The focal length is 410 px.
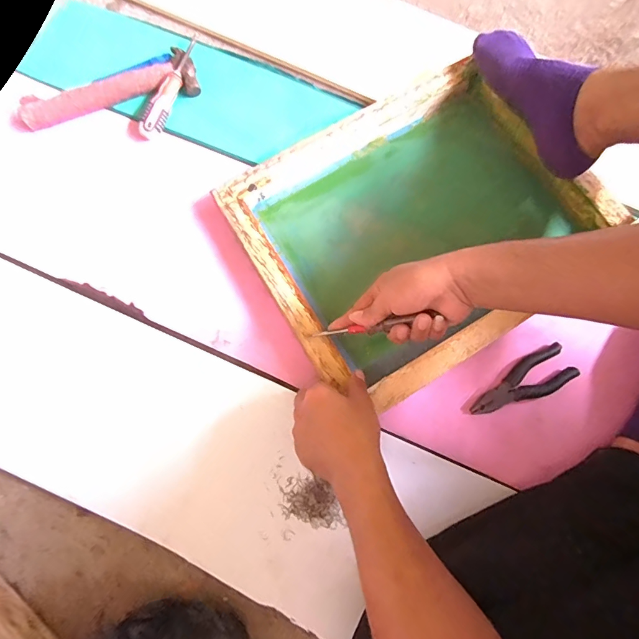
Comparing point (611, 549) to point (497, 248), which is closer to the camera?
point (497, 248)

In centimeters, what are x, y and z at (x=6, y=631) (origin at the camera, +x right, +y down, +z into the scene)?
(-34.1, 34.0, 44.6)

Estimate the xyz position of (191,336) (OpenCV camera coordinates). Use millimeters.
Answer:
(-170, 23, 549)

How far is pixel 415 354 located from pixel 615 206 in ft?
1.100

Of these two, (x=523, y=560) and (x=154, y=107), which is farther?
(x=154, y=107)

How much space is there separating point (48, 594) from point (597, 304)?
657mm

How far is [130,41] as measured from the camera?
659mm

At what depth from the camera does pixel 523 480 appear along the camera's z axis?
0.503 metres

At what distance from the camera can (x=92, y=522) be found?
50.5 cm

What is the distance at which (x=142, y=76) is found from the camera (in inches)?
24.09

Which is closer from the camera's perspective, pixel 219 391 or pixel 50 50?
pixel 219 391

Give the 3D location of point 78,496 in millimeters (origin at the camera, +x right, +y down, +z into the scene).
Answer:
(-294, 216, 499)

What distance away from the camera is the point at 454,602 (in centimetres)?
33.1

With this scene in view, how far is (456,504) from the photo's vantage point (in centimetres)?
49.7

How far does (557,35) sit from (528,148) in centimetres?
23.6

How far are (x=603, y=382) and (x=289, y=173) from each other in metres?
0.493

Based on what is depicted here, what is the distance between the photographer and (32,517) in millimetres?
502

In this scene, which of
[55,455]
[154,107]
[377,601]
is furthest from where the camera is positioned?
[154,107]

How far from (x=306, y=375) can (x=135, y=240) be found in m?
0.312

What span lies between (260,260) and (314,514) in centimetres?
32.6

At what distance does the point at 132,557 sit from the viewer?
49.0 centimetres

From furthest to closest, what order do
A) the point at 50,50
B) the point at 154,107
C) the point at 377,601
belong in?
the point at 50,50 → the point at 154,107 → the point at 377,601

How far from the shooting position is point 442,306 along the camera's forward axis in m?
0.425
